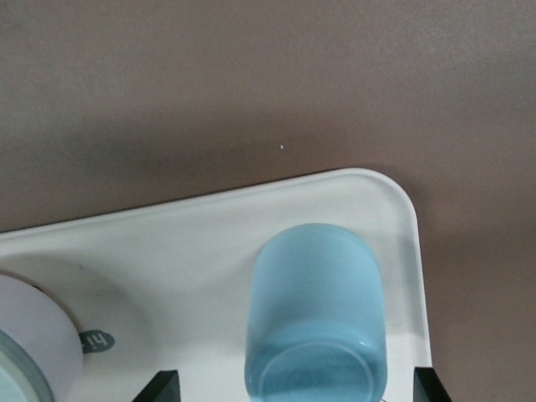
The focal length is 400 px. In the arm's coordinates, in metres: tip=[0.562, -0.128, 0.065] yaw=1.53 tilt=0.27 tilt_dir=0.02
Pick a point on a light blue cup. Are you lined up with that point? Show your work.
Light blue cup: pixel (318, 329)
Where the gripper would land: (298, 376)
Error right in the image ≈ 0.009 m
Error up in the image ≈ 0.027 m
Image right, in the arm's axes = (cos(yaw), sin(yaw)) = (cos(1.53), sin(1.53)) = (0.041, 0.999)
Image up, in the arm's axes = (-sin(yaw), cos(yaw)) = (-0.999, 0.041)
Move = error right × image right + error up × image up = 0.009 × (0.041, 0.999) + 0.027 × (-0.999, 0.041) = (-0.027, 0.010) m
Goal = tip + move = (0.562, -0.128) + (-0.027, 0.010) = (0.535, -0.118) m
Length of the move = √((-0.027)² + 0.010²) = 0.029 m
Lined up (within 0.02 m)? 0.029 ≥ 0.02, so no
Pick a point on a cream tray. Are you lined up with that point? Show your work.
Cream tray: pixel (197, 252)
Where the gripper would land: (298, 376)
Error right in the image ≈ -0.059 m
Error up in the image ≈ 0.025 m
Image right, in the arm's axes = (cos(yaw), sin(yaw)) = (cos(1.53), sin(1.53)) = (0.041, 0.999)
Image up, in the arm's axes = (-sin(yaw), cos(yaw)) = (-0.999, 0.041)
Move = error right × image right + error up × image up = -0.059 × (0.041, 0.999) + 0.025 × (-0.999, 0.041) = (-0.027, -0.058) m
Goal = tip + move = (0.562, -0.128) + (-0.027, -0.058) = (0.535, -0.186) m
Length of the move = √((-0.027)² + (-0.058)²) = 0.064 m
Lined up (within 0.02 m)? 0.064 ≥ 0.02, so no
